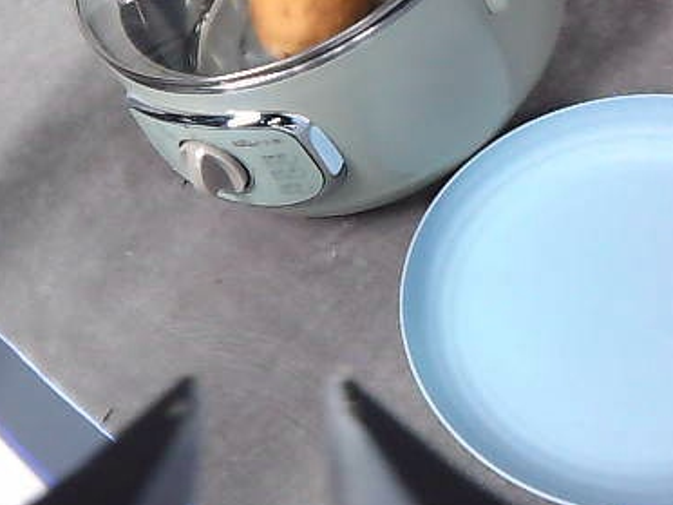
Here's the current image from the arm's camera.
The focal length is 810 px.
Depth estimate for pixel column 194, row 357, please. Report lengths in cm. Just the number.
46.4

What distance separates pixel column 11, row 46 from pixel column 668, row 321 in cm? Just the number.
55.8

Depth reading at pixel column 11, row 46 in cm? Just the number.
67.5

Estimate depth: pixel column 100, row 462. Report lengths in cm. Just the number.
9.7

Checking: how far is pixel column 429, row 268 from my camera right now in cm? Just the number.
41.7

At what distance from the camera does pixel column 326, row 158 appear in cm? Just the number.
38.4

